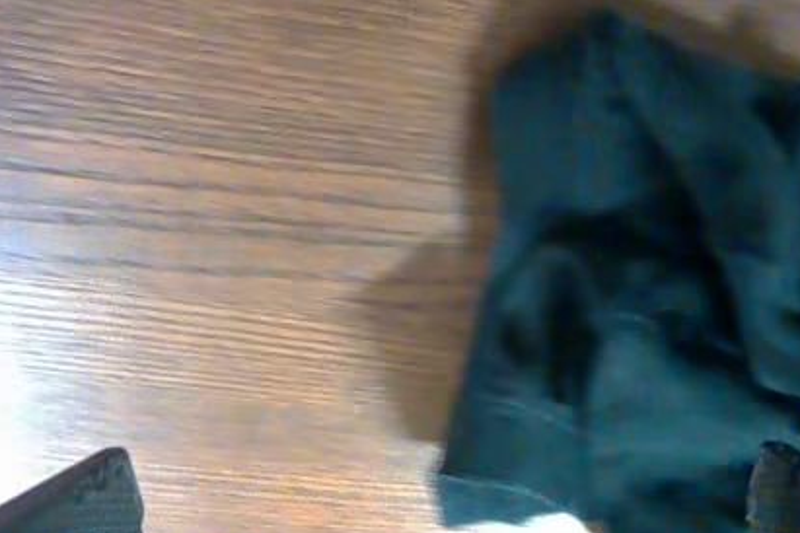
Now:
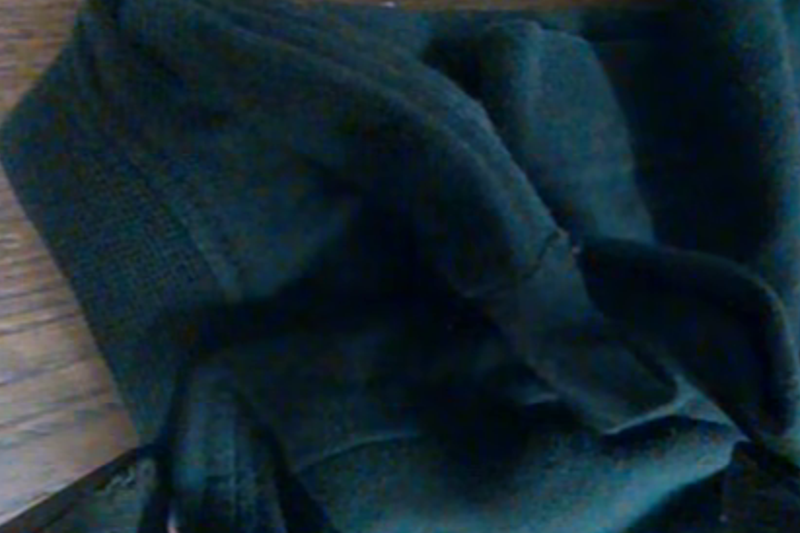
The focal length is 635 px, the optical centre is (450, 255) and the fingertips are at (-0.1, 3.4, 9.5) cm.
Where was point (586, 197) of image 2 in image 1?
out of view
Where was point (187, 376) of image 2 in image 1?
[538, 246]
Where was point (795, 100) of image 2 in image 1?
out of view
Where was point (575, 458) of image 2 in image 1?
[734, 391]
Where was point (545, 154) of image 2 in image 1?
[799, 191]
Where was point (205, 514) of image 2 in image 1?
[511, 332]
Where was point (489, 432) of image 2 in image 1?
[688, 349]
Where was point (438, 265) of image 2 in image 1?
[708, 236]
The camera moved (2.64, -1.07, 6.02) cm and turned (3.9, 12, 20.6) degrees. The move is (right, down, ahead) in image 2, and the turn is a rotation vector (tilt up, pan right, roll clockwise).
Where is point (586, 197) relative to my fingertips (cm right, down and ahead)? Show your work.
Same point in image 1: out of view, so can't triangulate
Depth ≈ 10.9 cm
Right of the camera = (x − centre x) × depth / focal length = (586 − 450) × 10.9 / 635 = 2.3 cm
Down from the camera = (y − centre y) × depth / focal length = (197 − 255) × 10.9 / 635 = -1.0 cm
Offset = (right, down, depth) − fingertips = (2.3, -1.0, 10.9) − (-0.1, 3.4, 9.5) = (2.4, -4.4, 1.4) cm
Would closing now pinch that exact spot? no
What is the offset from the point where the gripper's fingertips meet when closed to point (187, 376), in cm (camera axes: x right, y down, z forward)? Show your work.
Same point in image 1: (538, 246)
Lens distortion: small
With the camera's turn undone = (538, 246) rotated by (-3.9, -12, -20.6) degrees = (406, 282)
Parallax in x = 406 − 187 = 219 px
Pixels from centre = 406 − 450 = -44 px
Depth = (focal length × move right − pixels from centre × move ahead) / parallax = (635 × 2.64 − (-44) × 6.02) / 219 = (1676.4 − (-264.88)) / 219 = 1941.28 / 219 = 8.9 cm
Right of the camera = (x − centre x) × depth / focal length = (187 − 450) × 8.9 / 635 = -3.7 cm
Down from the camera = (y − centre y) × depth / focal length = (376 − 255) × 8.9 / 635 = 1.7 cm
Offset = (right, down, depth) − fingertips = (-3.7, 1.7, 8.9) − (-0.1, 3.4, 9.5) = (-3.6, -1.7, -0.6) cm
Would closing now pinch that exact spot? maybe
